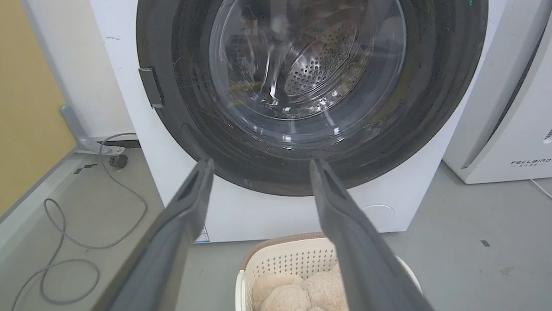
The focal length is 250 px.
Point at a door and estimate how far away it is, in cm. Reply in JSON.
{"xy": [430, 78], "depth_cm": 37.5}
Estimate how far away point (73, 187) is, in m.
0.928
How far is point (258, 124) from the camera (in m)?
0.480
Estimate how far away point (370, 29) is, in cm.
39.2
